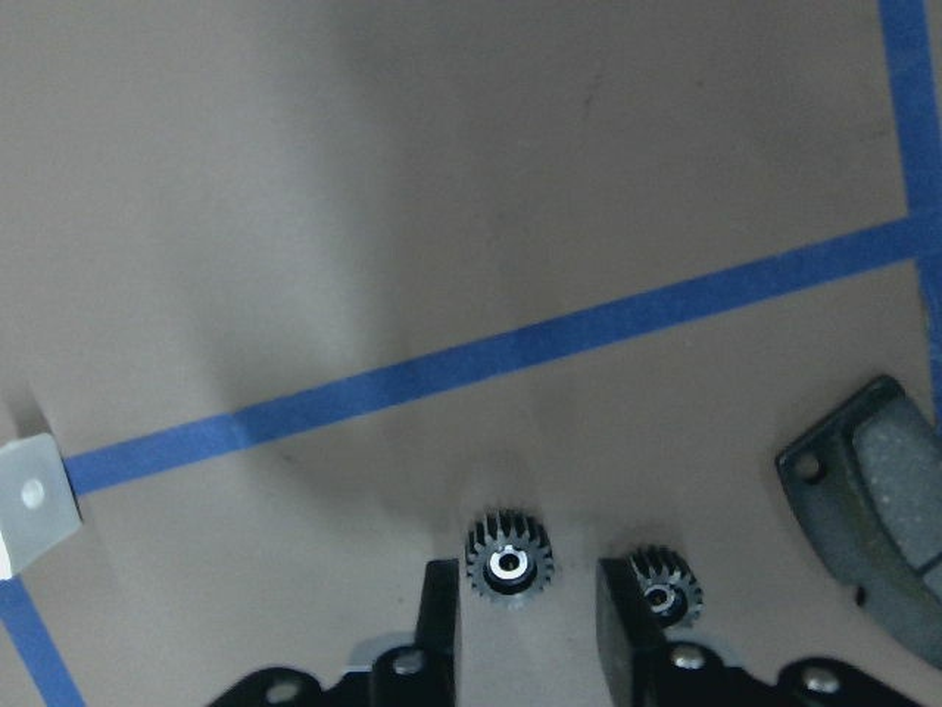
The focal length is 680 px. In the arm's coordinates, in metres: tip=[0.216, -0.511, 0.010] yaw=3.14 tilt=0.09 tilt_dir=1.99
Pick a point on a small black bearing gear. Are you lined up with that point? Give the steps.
Small black bearing gear: at (508, 553)
Going straight down, the gripper lands at: (523, 577)
Error right in the image ≈ -0.004 m
Error up in the image ≈ 0.007 m
Image right, in the arm's axes = (cos(yaw), sin(yaw)) = (cos(3.14), sin(3.14)) = (-1.000, 0.002)
Image up, in the arm's axes = (-sin(yaw), cos(yaw)) = (-0.002, -1.000)
Move = error right × image right + error up × image up = -0.004 × (-1.000, 0.002) + 0.007 × (-0.002, -1.000) = (0.004, -0.007) m
Goal = tip + move = (0.216, -0.511) + (0.004, -0.007) = (0.220, -0.518) m
Length of the move = √(0.004² + (-0.007)²) = 0.008 m
Lined up (within 0.02 m)? 0.008 < 0.02, so yes
